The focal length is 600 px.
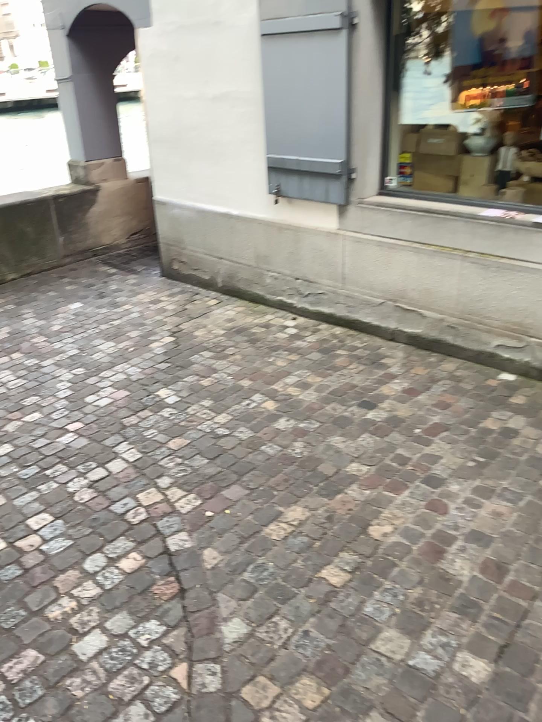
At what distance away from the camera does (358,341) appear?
3.94m

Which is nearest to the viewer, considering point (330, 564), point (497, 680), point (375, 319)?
point (497, 680)

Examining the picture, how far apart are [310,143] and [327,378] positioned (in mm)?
1474

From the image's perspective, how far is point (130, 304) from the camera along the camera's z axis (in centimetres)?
488

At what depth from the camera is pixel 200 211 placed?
15.6 ft

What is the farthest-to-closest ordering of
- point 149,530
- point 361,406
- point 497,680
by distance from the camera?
point 361,406 > point 149,530 > point 497,680

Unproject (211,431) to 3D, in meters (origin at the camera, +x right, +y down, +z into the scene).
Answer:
(-0.29, 0.39, 3.02)

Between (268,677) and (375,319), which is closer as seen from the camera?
(268,677)

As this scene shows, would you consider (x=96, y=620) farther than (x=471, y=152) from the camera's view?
No

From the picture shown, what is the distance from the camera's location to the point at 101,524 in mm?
2391

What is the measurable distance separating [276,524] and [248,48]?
3.09 m

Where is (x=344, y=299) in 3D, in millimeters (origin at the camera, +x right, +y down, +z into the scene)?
(500, -364, 4027)

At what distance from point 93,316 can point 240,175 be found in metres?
1.57

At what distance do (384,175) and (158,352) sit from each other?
190 centimetres

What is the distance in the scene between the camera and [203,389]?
345 centimetres

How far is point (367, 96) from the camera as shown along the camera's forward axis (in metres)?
3.61

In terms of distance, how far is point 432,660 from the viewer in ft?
5.61

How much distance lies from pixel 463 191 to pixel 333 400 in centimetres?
164

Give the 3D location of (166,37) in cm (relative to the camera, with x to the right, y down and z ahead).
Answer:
(-77, -236, 447)

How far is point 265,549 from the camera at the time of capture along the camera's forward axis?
2193 millimetres

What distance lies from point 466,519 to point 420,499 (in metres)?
0.20

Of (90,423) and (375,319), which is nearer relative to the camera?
(90,423)

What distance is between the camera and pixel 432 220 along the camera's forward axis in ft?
11.3
